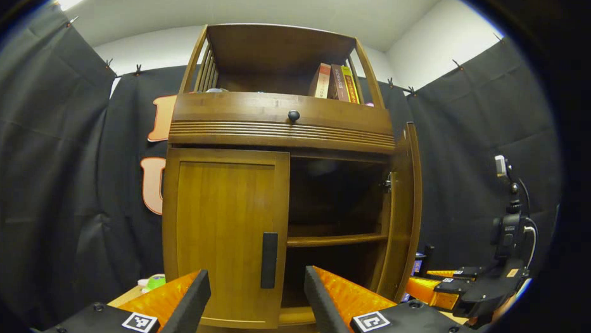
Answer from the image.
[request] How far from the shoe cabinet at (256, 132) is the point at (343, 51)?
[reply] around 27in
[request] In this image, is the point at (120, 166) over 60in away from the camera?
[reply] no
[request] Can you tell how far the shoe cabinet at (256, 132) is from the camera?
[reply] around 17in
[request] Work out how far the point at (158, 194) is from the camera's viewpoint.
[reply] around 30in
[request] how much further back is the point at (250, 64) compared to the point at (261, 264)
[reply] around 18in
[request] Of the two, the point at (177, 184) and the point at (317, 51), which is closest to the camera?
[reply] the point at (177, 184)
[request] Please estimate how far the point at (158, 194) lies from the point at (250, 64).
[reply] around 32in
